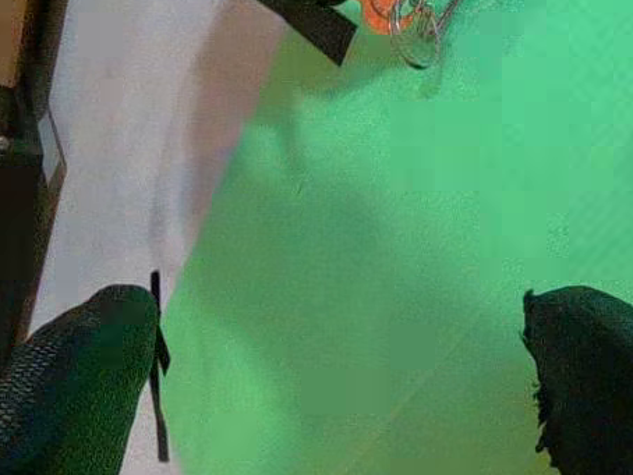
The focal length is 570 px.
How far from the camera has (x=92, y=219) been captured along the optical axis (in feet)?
1.630

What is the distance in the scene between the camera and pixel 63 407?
6.3cm

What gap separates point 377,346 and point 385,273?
26 millimetres

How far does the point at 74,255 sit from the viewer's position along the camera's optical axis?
0.545 metres

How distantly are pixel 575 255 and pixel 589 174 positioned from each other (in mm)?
21

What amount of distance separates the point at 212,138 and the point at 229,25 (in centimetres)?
6.2

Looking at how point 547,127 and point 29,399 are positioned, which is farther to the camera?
point 547,127

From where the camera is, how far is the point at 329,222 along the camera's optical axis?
23.0 cm

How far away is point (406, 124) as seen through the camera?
0.654 ft

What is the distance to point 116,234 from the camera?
0.437 m

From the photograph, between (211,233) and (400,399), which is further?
(211,233)

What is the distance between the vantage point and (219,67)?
1.046 feet

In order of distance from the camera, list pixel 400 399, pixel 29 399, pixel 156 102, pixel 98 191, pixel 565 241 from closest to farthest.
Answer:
pixel 29 399 < pixel 565 241 < pixel 400 399 < pixel 156 102 < pixel 98 191

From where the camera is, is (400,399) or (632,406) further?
(400,399)

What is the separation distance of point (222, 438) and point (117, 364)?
0.734 ft

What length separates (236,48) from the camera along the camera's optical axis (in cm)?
30.5

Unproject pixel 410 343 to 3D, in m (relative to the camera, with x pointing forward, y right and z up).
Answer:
(0.190, 0.031, -0.036)

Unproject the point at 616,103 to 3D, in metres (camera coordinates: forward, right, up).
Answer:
(0.142, 0.074, 0.033)

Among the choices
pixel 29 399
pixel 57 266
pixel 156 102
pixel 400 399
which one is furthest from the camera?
pixel 57 266

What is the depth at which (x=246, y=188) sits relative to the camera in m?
0.286

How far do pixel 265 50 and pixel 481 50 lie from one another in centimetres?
13.3

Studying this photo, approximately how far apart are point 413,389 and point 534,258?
0.200 ft

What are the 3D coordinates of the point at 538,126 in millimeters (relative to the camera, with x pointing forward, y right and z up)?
(159, 61, 31)
